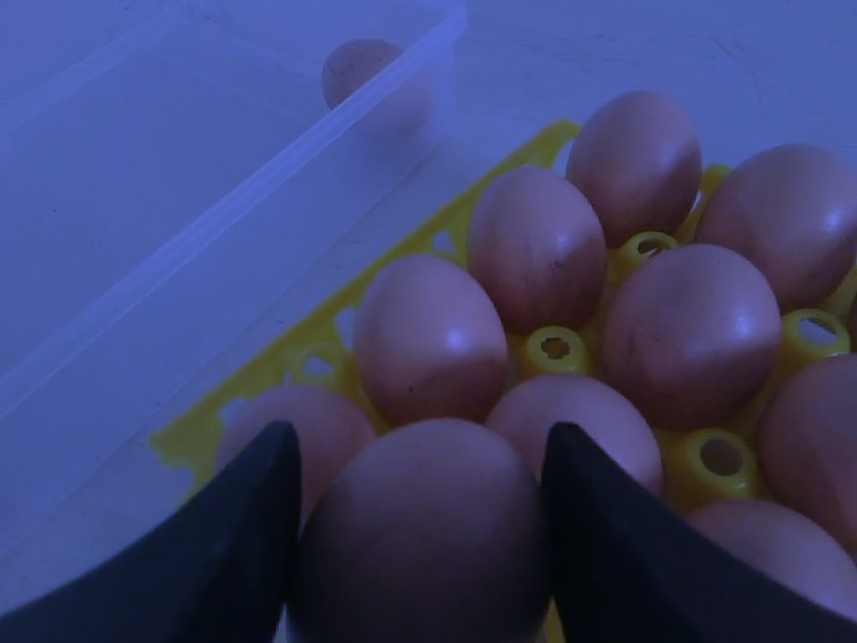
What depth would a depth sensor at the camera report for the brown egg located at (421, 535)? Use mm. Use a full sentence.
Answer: From the lens, the brown egg located at (421, 535) is about 92 millimetres away.
